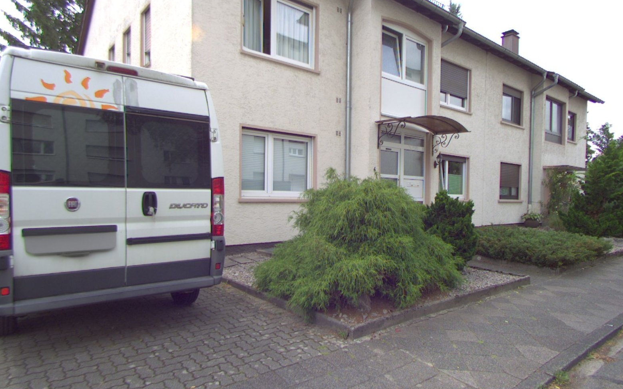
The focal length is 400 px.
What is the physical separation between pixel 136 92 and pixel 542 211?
15593 mm

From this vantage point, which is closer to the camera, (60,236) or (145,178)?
(60,236)

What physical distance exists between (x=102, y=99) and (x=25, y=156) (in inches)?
31.0

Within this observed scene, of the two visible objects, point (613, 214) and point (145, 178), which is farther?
point (613, 214)

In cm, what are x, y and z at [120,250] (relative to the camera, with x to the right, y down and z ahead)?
(-175, 49, 360)

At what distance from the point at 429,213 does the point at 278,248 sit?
2.66 metres

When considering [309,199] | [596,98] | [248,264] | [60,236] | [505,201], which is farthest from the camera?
[596,98]

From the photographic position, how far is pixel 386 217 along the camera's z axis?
469 centimetres

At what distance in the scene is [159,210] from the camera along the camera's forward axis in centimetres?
371

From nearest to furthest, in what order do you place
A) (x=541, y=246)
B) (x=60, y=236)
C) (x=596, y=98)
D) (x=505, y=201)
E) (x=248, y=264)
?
(x=60, y=236)
(x=248, y=264)
(x=541, y=246)
(x=505, y=201)
(x=596, y=98)

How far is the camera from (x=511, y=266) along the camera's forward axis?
781cm

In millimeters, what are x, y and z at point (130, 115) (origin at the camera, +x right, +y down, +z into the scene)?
(-1668, -699, 3655)

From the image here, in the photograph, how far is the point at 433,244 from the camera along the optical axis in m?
5.17

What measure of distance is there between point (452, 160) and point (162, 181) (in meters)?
12.7

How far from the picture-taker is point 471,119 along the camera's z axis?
13032 millimetres

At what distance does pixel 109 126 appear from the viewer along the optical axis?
3494mm

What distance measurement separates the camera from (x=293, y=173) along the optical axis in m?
8.66

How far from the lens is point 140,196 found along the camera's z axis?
12.2 ft

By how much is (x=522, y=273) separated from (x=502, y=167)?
8720 mm

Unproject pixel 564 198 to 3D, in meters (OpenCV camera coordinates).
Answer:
(9.77, 0.14, 15.49)

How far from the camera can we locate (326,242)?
4496 mm

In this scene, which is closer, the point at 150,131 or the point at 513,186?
the point at 150,131

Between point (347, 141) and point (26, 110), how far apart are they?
6.99m
